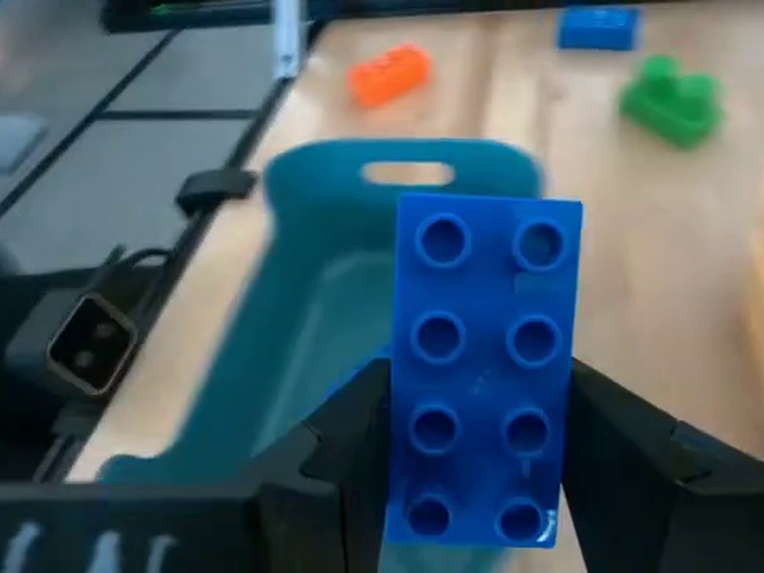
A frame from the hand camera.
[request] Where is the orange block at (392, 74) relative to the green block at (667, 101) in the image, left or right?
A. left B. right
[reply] A
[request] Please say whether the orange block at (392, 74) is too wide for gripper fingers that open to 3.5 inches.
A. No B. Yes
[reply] A
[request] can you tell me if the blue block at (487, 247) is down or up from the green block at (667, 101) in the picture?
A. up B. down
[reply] B
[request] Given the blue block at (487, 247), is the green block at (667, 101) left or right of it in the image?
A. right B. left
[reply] A
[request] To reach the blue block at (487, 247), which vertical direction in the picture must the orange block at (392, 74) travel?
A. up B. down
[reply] B
